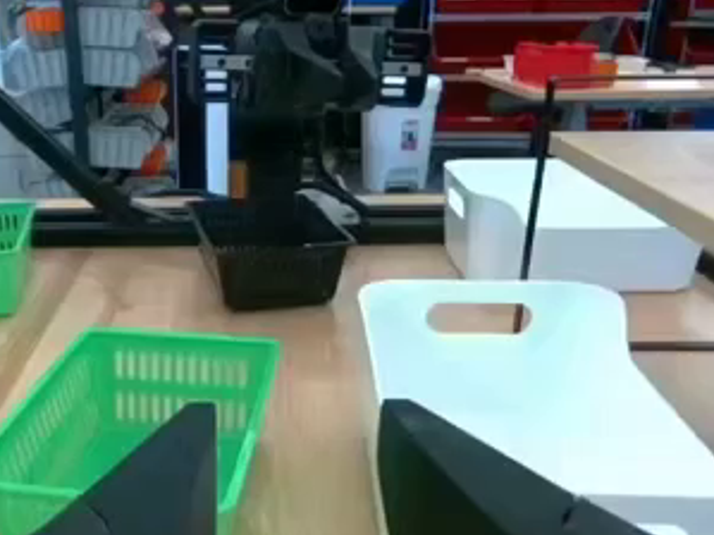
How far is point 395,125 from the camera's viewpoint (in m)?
3.918

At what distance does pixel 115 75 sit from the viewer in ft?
8.621

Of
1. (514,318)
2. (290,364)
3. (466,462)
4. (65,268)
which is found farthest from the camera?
(65,268)

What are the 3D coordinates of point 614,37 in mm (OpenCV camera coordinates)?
(1140, -1043, 3800)

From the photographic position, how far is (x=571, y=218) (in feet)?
2.179

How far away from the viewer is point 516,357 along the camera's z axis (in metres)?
0.447

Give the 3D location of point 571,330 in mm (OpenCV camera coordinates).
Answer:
(112, 34, 437)

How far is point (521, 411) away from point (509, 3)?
3.691 metres

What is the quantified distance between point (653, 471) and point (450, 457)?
11.92 inches

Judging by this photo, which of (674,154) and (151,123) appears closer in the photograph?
(674,154)

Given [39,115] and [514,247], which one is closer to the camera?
[514,247]

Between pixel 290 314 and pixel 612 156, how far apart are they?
260 millimetres

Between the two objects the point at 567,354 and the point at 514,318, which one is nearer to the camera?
the point at 567,354

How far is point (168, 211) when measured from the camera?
2.472ft

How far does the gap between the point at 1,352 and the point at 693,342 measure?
0.483 metres

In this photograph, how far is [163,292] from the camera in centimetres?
61.9

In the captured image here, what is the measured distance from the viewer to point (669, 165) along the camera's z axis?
0.419 metres

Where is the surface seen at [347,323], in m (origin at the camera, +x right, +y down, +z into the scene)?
(-0.010, 0.042, 0.582)

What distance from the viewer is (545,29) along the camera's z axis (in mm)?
3895

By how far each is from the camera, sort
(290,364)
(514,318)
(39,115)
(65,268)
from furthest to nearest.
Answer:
(39,115), (65,268), (514,318), (290,364)

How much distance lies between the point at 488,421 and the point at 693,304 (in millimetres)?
277

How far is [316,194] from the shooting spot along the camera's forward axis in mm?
790

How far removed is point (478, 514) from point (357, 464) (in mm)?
346
